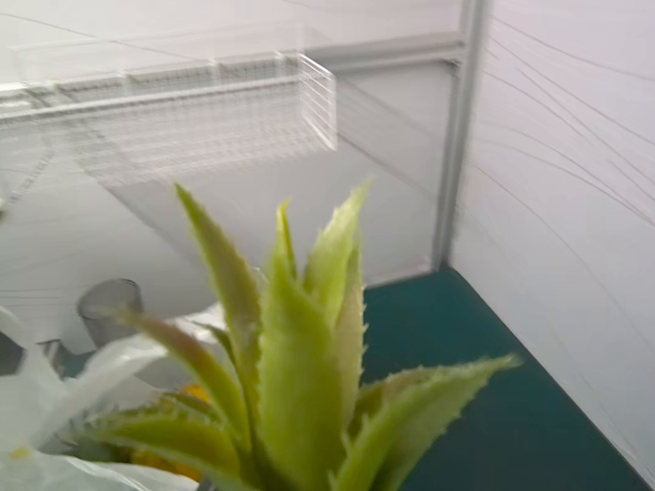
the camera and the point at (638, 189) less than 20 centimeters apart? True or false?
false
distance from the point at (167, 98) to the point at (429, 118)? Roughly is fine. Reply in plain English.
About 43 centimeters.
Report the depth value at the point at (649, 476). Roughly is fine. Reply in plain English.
It's about 53 centimeters away.
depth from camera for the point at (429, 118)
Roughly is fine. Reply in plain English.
Its depth is about 72 centimeters.
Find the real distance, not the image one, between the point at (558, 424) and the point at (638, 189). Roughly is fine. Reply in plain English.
30 centimeters
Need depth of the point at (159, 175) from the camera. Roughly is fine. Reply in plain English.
Its depth is about 61 centimeters.
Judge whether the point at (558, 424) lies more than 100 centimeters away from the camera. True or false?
false
